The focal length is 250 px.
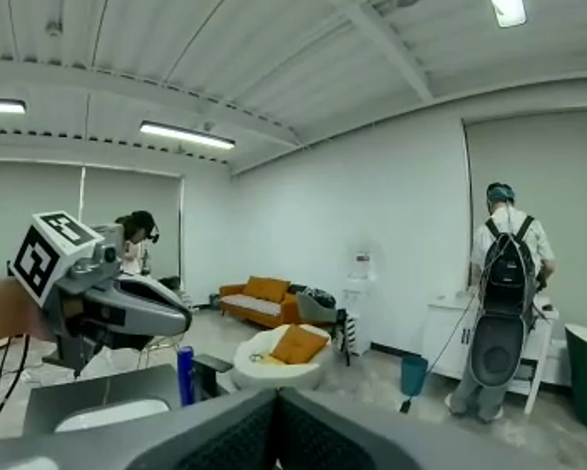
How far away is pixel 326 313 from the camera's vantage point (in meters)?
2.34

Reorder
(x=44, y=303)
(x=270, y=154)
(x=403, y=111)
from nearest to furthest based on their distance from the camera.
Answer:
(x=44, y=303), (x=403, y=111), (x=270, y=154)

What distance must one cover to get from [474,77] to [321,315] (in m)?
2.79

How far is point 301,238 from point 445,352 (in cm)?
249.0

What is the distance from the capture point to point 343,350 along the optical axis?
261.5 cm

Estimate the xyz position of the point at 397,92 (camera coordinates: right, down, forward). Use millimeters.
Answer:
(1175, -1618, 2626)

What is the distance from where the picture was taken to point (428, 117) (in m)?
2.62

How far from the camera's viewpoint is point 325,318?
2343 millimetres

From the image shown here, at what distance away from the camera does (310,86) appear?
8.533 ft

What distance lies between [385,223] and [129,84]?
318.0 cm

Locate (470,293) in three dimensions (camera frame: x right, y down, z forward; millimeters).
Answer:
(1693, 518, 2113)

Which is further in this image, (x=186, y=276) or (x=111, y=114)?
(x=186, y=276)

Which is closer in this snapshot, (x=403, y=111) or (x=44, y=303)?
(x=44, y=303)

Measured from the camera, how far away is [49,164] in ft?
9.88

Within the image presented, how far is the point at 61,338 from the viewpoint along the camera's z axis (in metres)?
0.20

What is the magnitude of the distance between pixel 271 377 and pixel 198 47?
9.302 feet

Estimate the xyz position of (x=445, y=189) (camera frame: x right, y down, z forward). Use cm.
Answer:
(161.0, -50.1, 249.3)

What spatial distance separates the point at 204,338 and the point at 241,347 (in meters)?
1.18

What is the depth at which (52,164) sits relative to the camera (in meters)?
3.05

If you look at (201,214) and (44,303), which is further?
(201,214)

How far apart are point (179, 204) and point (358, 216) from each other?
3.22 metres

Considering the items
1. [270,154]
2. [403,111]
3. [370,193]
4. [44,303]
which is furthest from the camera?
[270,154]

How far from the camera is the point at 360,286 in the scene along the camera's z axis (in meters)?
2.83
